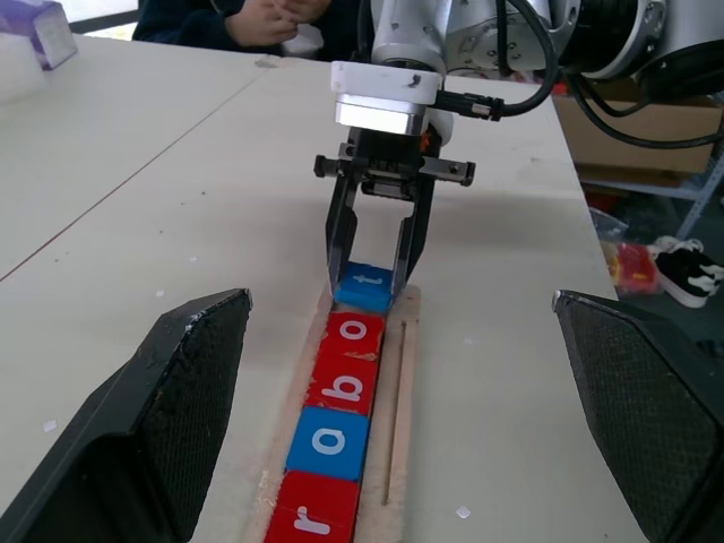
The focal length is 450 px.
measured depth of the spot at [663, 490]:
0.065 m
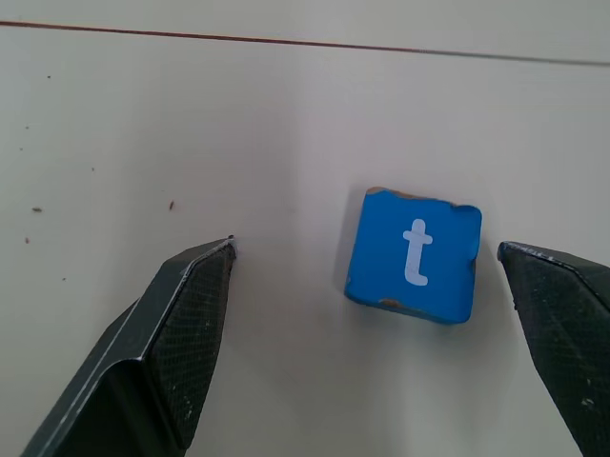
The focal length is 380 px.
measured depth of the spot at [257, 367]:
0.094 m
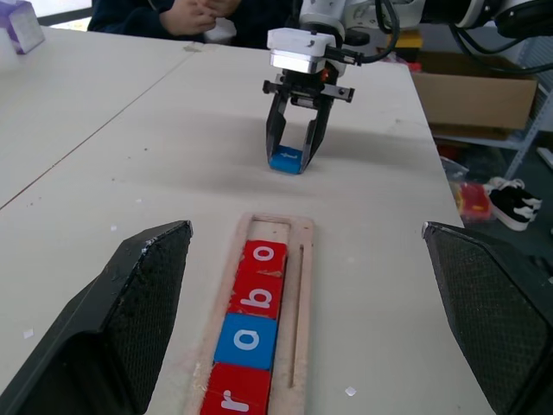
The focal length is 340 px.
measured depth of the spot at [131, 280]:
0.065 m
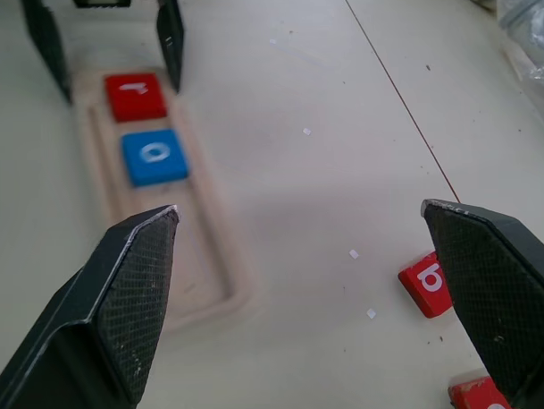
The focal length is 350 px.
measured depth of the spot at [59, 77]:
0.203 m
